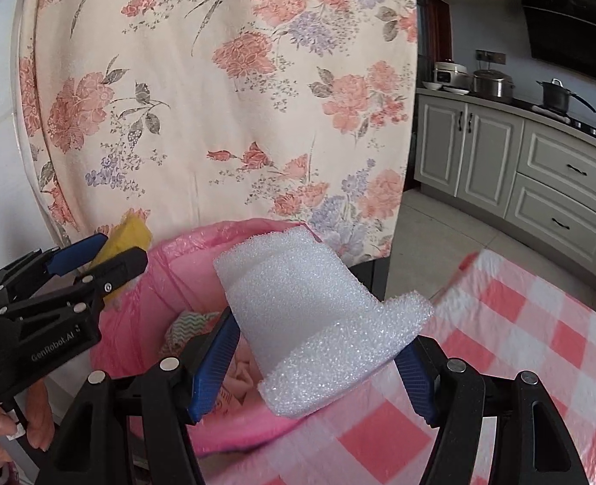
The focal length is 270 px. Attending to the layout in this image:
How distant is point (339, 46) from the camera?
352 millimetres

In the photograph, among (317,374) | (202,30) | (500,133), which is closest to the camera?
(317,374)

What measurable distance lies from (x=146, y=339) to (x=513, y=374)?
39.5cm

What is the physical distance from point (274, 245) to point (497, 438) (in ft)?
0.39

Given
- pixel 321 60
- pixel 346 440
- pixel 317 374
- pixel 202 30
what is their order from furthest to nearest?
pixel 321 60 > pixel 202 30 > pixel 346 440 > pixel 317 374

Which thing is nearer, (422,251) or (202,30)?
(202,30)

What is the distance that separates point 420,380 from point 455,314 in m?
0.23

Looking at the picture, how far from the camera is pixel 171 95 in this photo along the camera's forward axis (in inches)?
11.14

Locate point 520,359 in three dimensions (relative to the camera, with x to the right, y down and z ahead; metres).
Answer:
(0.228, 0.121, 0.184)

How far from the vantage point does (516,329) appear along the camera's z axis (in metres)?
0.21

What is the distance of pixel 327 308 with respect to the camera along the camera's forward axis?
92 millimetres

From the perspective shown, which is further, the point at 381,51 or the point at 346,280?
the point at 381,51

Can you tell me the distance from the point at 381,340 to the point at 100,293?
5.66 inches

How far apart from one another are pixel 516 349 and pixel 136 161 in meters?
0.50

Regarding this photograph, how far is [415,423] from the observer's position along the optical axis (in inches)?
6.63

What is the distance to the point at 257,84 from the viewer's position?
0.32 m

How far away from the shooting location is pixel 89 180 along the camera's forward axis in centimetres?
24.5

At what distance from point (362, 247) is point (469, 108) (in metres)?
1.34

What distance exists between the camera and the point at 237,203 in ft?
1.34

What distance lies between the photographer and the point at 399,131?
0.50 m

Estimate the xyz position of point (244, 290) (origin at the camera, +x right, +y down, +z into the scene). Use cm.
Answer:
(-2.2, 1.9, 10.5)

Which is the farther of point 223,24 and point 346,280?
point 223,24

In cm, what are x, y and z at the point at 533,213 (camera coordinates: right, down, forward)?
(133.7, -17.0, 107.6)
